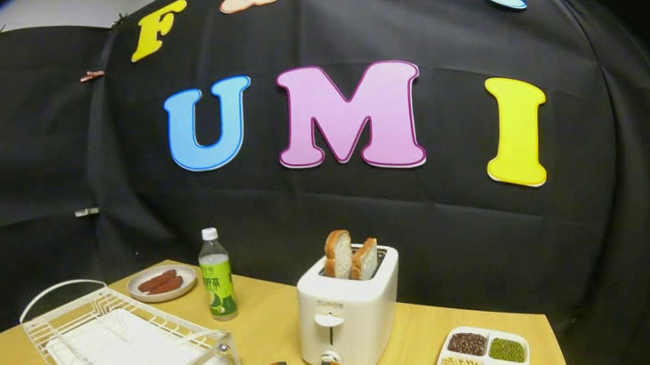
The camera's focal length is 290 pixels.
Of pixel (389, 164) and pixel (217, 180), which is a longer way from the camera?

pixel (217, 180)

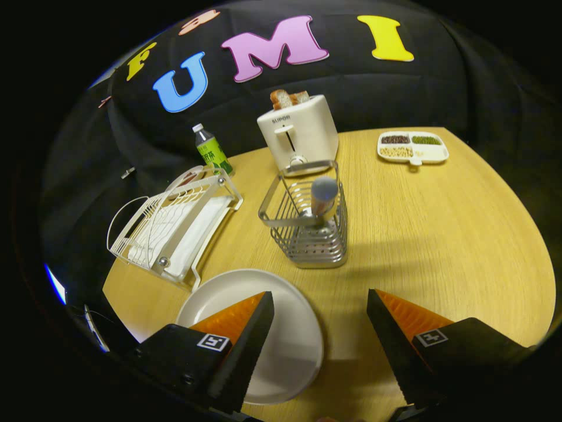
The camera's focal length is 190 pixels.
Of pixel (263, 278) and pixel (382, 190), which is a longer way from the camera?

pixel (382, 190)

